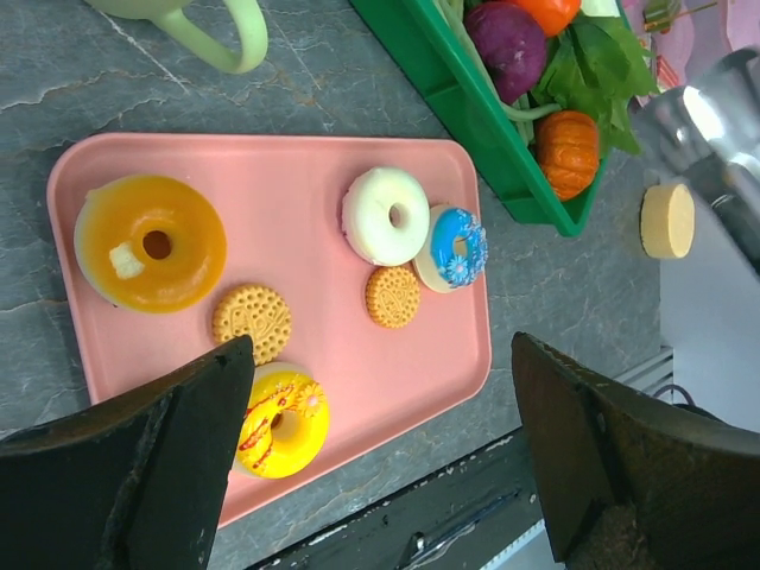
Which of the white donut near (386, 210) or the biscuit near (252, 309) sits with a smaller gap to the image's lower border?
The biscuit.
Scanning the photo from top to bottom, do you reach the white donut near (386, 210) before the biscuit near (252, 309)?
Yes.
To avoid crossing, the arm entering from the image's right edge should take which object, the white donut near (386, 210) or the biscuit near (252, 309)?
The white donut.
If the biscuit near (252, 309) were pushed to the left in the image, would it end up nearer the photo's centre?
No.
